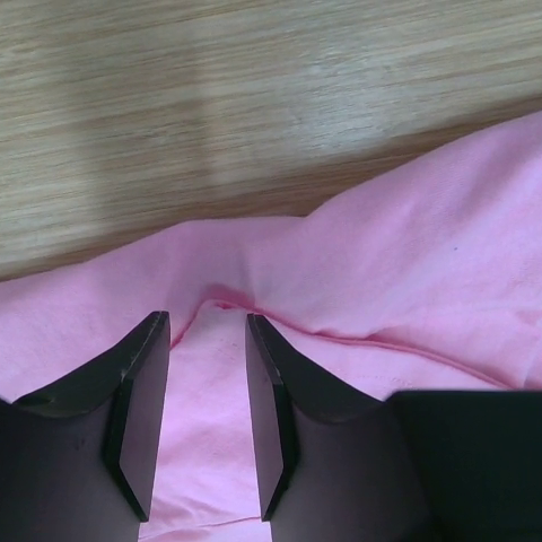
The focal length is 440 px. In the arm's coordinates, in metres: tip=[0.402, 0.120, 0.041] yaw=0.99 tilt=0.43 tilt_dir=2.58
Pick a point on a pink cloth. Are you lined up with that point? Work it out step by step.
Pink cloth: at (428, 279)
Spot straight below the gripper: (205, 311)
Error right in the image ≈ 0.075 m
Error up in the image ≈ 0.015 m
Image right, in the arm's axes = (cos(yaw), sin(yaw)) = (cos(0.99), sin(0.99)) = (0.549, 0.836)
Image up, in the arm's axes = (-sin(yaw), cos(yaw)) = (-0.836, 0.549)
Move = error right · image right + error up · image up = 0.075 · (0.549, 0.836) + 0.015 · (-0.836, 0.549) = (0.029, 0.071) m
New position = tip + move = (0.402, 0.120) + (0.029, 0.071) = (0.431, 0.191) m
Distance to move = √(0.029² + 0.071²) = 0.077 m
Lined up (within 0.02 m)? 0.077 ≥ 0.02, so no
